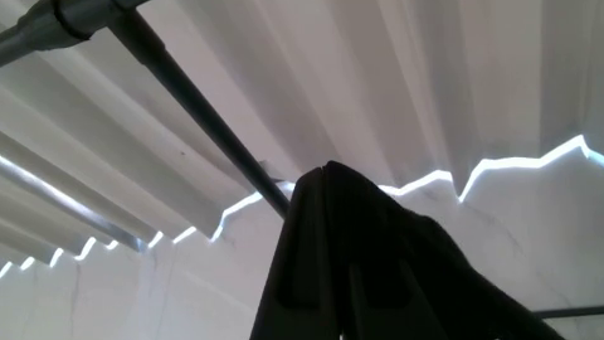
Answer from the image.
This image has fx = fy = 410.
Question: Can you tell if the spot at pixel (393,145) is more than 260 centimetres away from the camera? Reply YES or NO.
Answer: NO.

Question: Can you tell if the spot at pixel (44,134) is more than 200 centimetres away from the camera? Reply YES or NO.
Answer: NO.

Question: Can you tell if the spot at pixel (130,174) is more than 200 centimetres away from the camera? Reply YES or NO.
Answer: NO.

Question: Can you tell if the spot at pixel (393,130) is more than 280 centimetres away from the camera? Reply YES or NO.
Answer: NO.

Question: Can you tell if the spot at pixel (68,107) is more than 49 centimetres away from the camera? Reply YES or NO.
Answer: YES.

